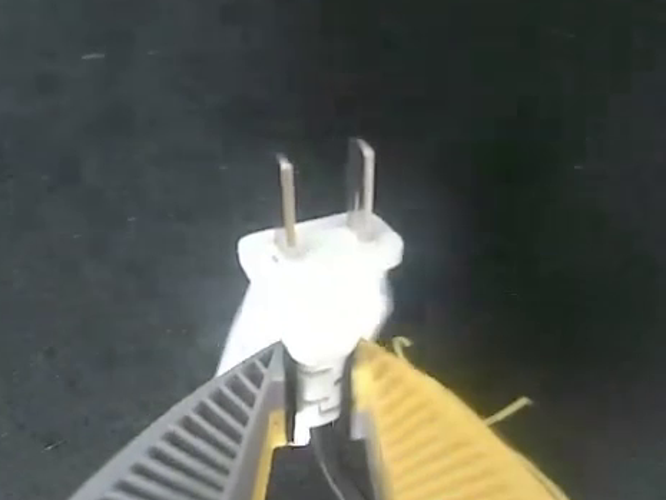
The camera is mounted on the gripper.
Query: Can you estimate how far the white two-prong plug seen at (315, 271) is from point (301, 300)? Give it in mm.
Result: 6 millimeters.
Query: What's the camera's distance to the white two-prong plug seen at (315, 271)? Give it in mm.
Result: 121 millimeters.
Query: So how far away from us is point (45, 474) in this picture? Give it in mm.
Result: 188 millimeters.
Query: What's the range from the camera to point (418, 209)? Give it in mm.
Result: 162 millimeters.
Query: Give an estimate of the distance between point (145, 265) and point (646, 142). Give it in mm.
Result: 127 millimeters.
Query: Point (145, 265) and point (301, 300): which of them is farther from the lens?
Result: Point (145, 265).
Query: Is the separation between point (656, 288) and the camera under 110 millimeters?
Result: Nope.
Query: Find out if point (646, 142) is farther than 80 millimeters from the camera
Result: Yep.
